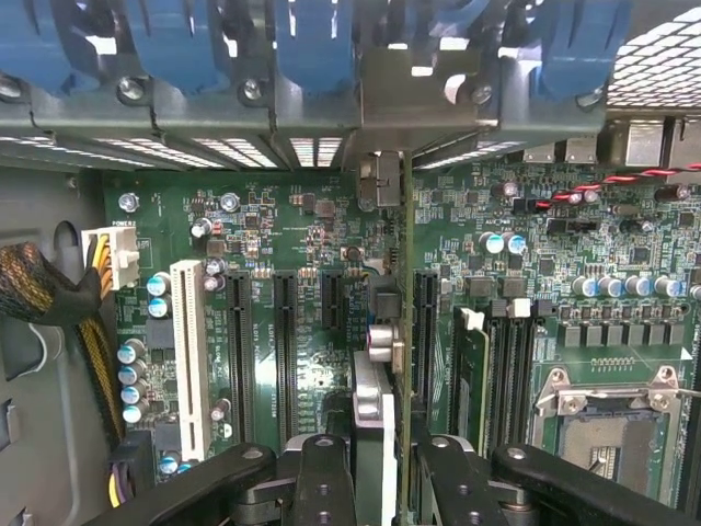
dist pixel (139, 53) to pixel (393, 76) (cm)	4.1
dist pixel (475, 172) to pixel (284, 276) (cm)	9.5
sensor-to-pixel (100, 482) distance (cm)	18.5
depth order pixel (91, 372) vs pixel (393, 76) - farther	pixel (91, 372)
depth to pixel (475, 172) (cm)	18.8
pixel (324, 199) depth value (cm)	18.5
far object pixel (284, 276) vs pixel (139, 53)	pixel (284, 276)
